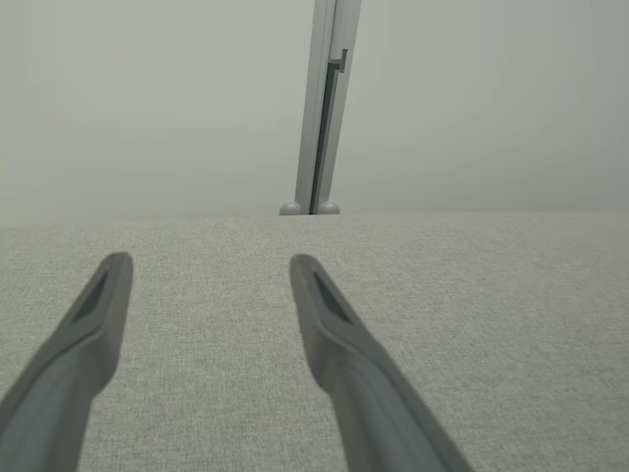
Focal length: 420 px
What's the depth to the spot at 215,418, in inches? Close to 9 in.
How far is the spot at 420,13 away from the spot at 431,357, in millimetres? My estimate is 562 mm.
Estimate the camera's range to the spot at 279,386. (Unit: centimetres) It's 24 cm away.
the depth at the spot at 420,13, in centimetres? The depth is 66 cm.
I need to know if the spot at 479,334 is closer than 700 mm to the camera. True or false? True.
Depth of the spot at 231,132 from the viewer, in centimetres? 68 cm from the camera.
